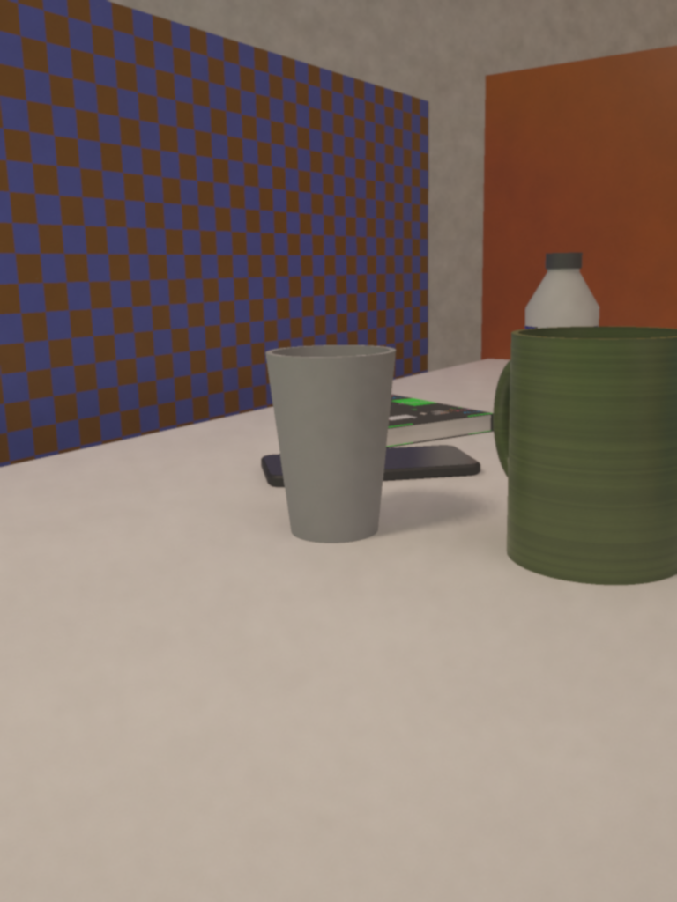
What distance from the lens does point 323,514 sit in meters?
0.431

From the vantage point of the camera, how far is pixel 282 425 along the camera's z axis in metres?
0.430

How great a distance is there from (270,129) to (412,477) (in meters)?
0.615

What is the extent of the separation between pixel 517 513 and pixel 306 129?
0.810 meters

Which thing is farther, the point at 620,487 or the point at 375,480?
the point at 375,480

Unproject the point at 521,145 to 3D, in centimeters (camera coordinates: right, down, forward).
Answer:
(26.4, -44.1, 122.0)

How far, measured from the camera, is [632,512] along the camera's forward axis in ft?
1.194

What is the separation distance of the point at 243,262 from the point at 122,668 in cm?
75.6

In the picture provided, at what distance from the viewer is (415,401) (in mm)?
796

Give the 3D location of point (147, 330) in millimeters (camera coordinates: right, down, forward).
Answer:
(-199, -126, 883)

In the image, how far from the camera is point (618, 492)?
1.188 ft

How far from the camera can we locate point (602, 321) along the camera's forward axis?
120.0 cm

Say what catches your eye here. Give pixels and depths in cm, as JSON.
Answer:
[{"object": "mug", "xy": [591, 453], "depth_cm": 36.1}]

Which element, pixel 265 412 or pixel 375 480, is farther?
pixel 265 412

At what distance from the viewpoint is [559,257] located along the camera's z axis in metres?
0.698

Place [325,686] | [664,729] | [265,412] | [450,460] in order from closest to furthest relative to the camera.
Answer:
[664,729] < [325,686] < [450,460] < [265,412]

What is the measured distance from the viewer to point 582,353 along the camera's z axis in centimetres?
35.5

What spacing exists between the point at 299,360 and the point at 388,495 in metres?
0.146
